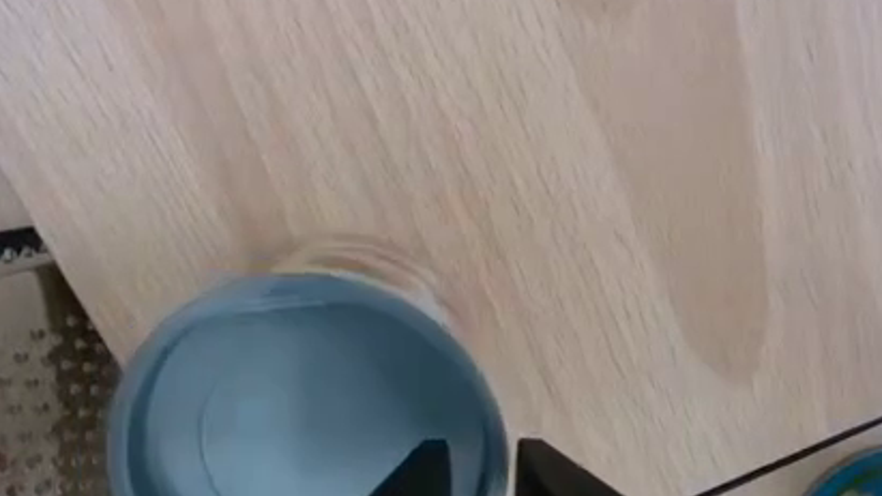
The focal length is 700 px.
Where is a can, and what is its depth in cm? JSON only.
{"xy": [303, 445], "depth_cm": 11.3}
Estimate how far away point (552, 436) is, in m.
0.166
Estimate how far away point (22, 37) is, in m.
0.147
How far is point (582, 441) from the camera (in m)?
0.166
